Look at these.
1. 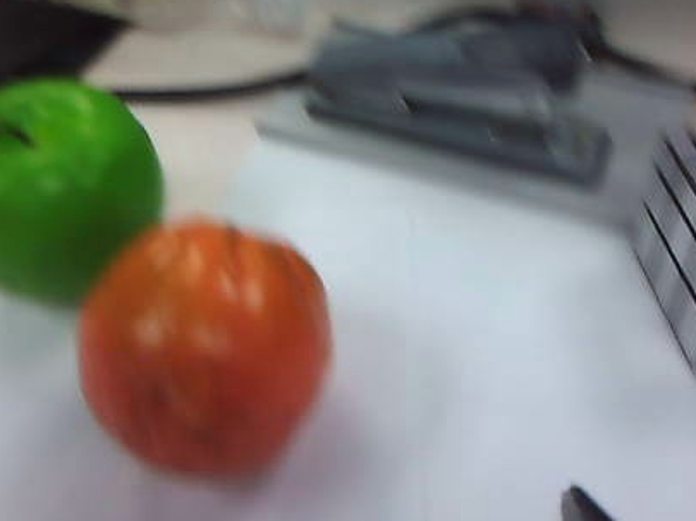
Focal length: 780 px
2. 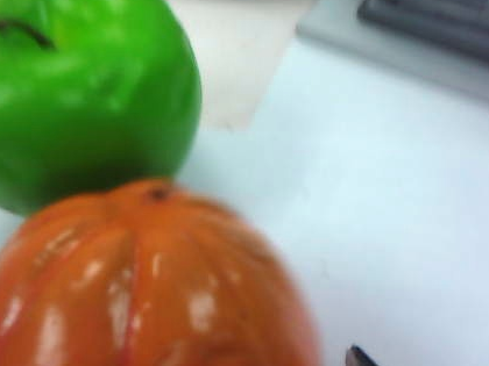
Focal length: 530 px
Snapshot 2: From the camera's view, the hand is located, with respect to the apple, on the right.
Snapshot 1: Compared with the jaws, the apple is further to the left in the image.
